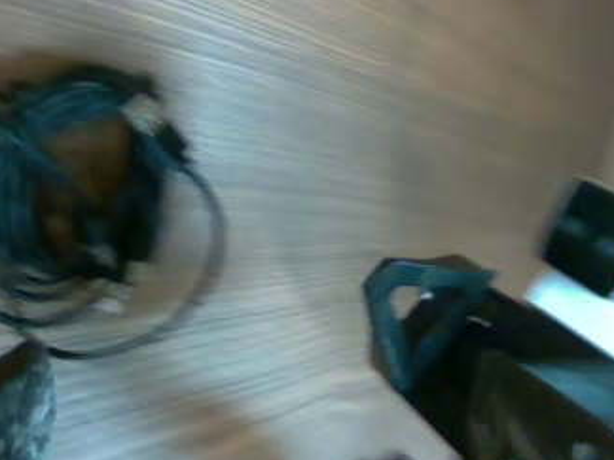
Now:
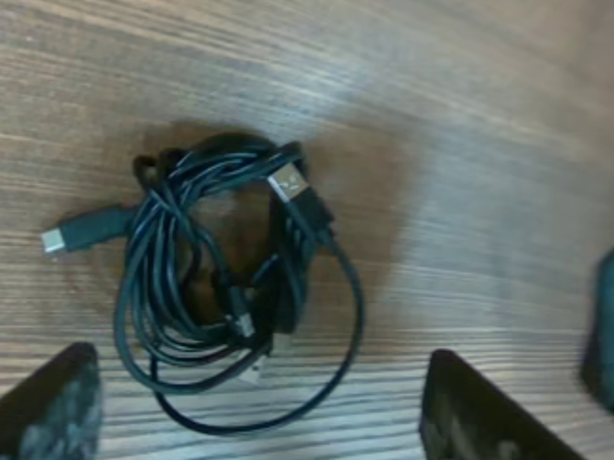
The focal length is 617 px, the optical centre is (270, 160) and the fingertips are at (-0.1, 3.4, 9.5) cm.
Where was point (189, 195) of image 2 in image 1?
[40, 128]
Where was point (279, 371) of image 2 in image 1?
[137, 298]
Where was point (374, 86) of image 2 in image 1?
[225, 15]
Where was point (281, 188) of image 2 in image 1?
[134, 118]
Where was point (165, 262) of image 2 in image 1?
[20, 199]
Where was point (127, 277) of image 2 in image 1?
out of view
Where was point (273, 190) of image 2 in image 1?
[126, 120]
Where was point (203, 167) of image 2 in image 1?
[52, 98]
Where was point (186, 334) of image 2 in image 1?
[42, 269]
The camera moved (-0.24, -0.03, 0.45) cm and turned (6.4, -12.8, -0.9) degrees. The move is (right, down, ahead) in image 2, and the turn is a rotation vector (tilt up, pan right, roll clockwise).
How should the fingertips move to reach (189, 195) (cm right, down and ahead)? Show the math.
Match in image 1: (40, 128)
Lens distortion: small
Without the rotation = (40, 128) rotated by (-6.4, 12.8, 0.9) degrees = (187, 195)
Parallax in x = 187 - 189 = -2 px, too small to triangulate
Depth ≈ 23.9 cm
Right of the camera = (x - centre x) · depth / focal length = (189 - 270) · 23.9 / 617 = -3.1 cm
Down from the camera = (y - centre y) · depth / focal length = (195 - 160) · 23.9 / 617 = 1.4 cm
From the fingertips = (right, down, depth) - fingertips = (-3.1, 1.4, 23.9) - (-0.1, 3.4, 9.5) = (-3.0, -2.0, 14.4) cm
Between the fingers? no
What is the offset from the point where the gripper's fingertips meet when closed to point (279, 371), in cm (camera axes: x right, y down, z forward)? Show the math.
Match in image 1: (137, 298)
Lens distortion: small
Without the rotation = (137, 298) rotated by (-6.4, 12.8, 0.9) degrees = (272, 368)
Parallax in x = 272 - 279 = -7 px, too small to triangulate
Depth ≈ 29.9 cm
Right of the camera = (x - centre x) · depth / focal length = (279 - 270) · 29.9 / 617 = 0.4 cm
Down from the camera = (y - centre y) · depth / focal length = (371 - 160) · 29.9 / 617 = 10.2 cm
From the fingertips = (right, down, depth) - fingertips = (0.4, 10.2, 29.9) - (-0.1, 3.4, 9.5) = (0.5, 6.8, 20.4) cm
Between the fingers? no
